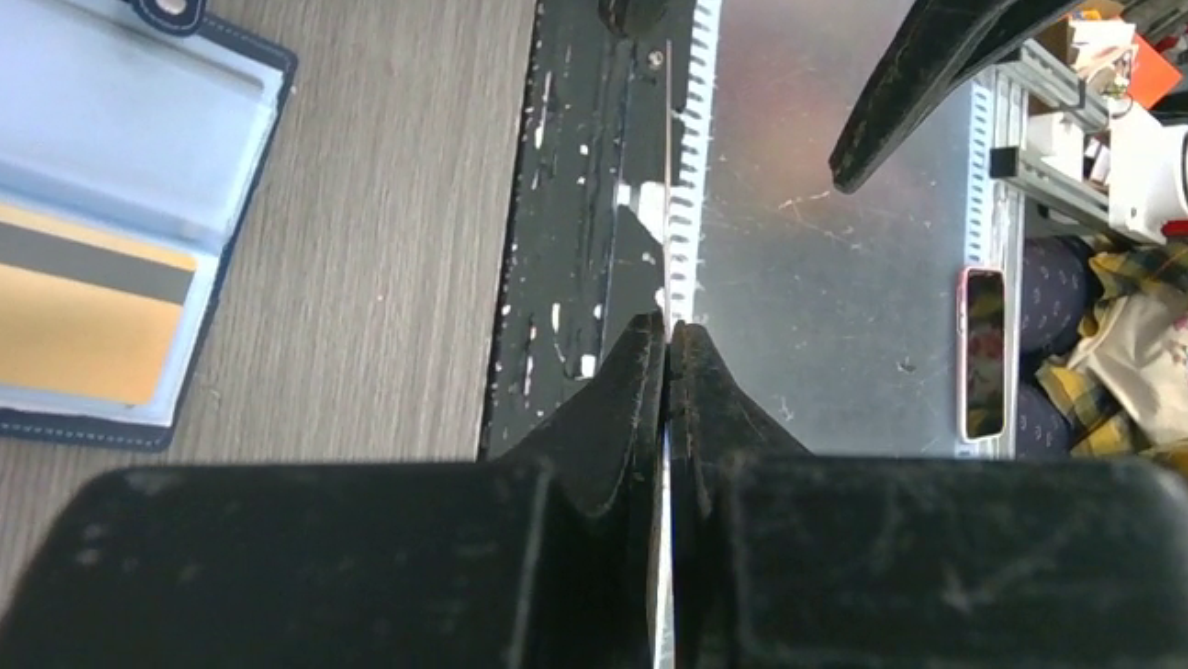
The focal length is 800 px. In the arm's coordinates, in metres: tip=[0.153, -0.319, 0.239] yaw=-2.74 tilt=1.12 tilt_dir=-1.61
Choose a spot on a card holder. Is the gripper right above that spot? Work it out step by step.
Card holder: pixel (94, 100)
Going straight down, the gripper lands at: (285, 309)
Gap right in the picture ≈ -0.069 m
Gap up in the picture ≈ 0.071 m
Picture right, in the arm's axes = (cos(yaw), sin(yaw)) = (cos(-2.74), sin(-2.74)) = (-0.920, -0.391)
Picture up, in the arm's axes = (-sin(yaw), cos(yaw)) = (0.391, -0.920)
Move = gap right × picture right + gap up × picture up = -0.069 × (-0.920, -0.391) + 0.071 × (0.391, -0.920) = (0.091, -0.038) m
Goal = tip + move = (0.153, -0.319) + (0.091, -0.038) = (0.244, -0.357) m
Distance to move = √(0.091² + (-0.038)²) = 0.099 m
Lined up (within 0.02 m)? 0.099 ≥ 0.02, so no
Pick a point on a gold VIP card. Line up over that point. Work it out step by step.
Gold VIP card: pixel (41, 300)
Going straight down, the gripper lands at: (285, 309)
Gap right in the picture ≈ -0.080 m
Gap up in the picture ≈ 0.004 m
Picture right, in the arm's axes = (cos(yaw), sin(yaw)) = (cos(-2.74), sin(-2.74)) = (-0.920, -0.391)
Picture up, in the arm's axes = (-sin(yaw), cos(yaw)) = (0.391, -0.920)
Move = gap right × picture right + gap up × picture up = -0.080 × (-0.920, -0.391) + 0.004 × (0.391, -0.920) = (0.075, 0.028) m
Goal = tip + move = (0.153, -0.319) + (0.075, 0.028) = (0.228, -0.291) m
Distance to move = √(0.075² + 0.028²) = 0.080 m
Lined up to begin with (within 0.02 m)? 0.080 ≥ 0.02, so no
